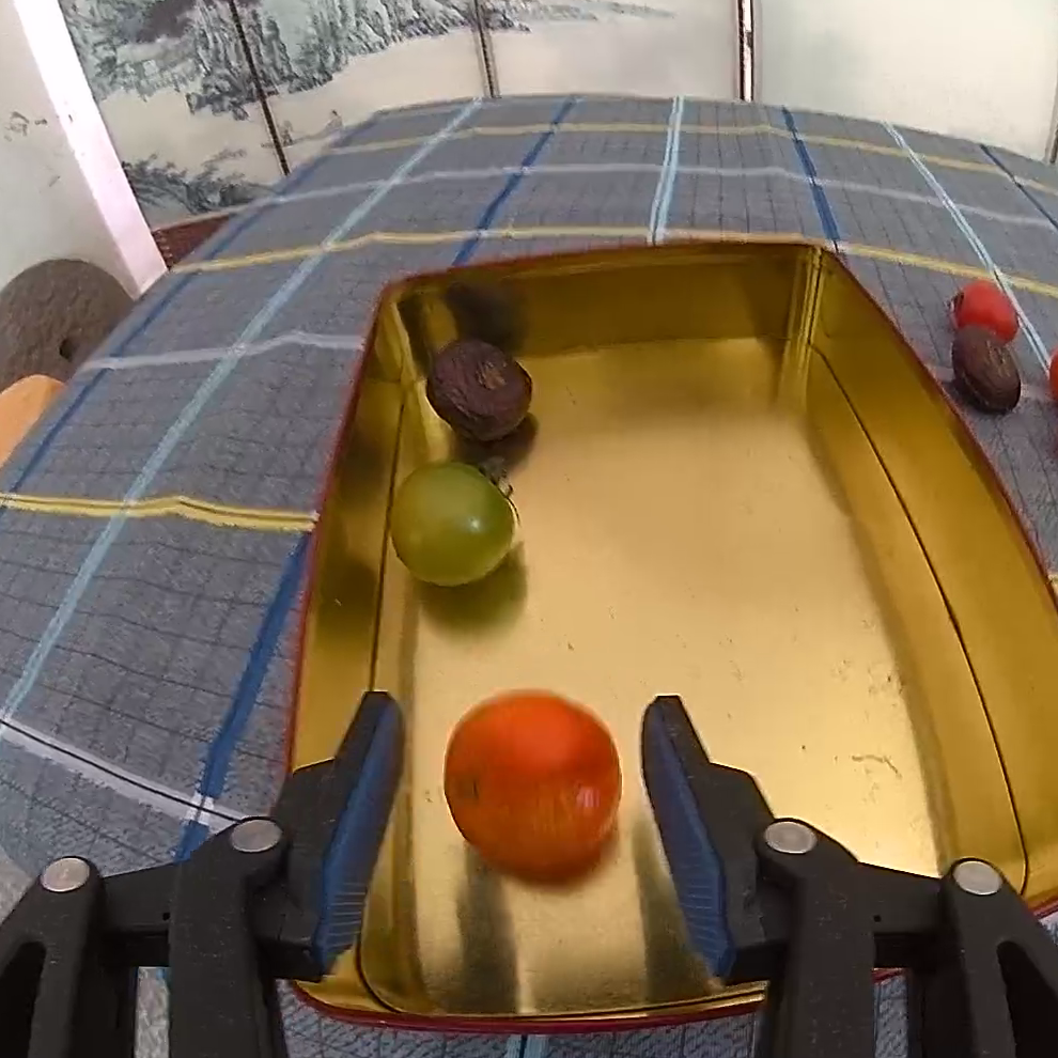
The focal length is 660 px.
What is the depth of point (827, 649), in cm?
17.2
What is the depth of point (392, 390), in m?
0.229
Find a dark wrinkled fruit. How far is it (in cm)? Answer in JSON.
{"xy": [986, 376], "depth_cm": 20.8}
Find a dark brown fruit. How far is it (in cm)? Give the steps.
Position in the image: (476, 386)
Edges: (434, 357), (520, 422)
Span in pixels = √((520 − 434)² + (422 − 357)²) = 108 px
Physical span ≈ 3.8 cm
Distance = focal length × physical span / span in pixels = 660 × 3.8 / 108 = 23.2 cm
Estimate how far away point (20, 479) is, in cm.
28.4
